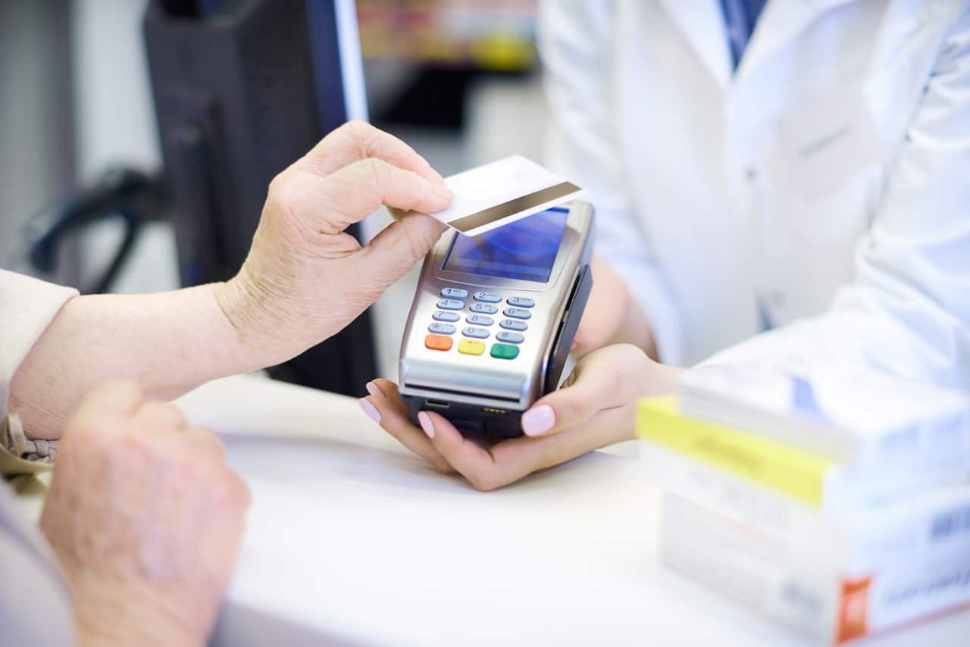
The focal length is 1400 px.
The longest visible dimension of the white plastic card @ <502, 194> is 8.2 centimeters.
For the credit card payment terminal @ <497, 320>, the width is 9.3 centimeters.
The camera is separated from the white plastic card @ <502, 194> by 78.9 centimeters.
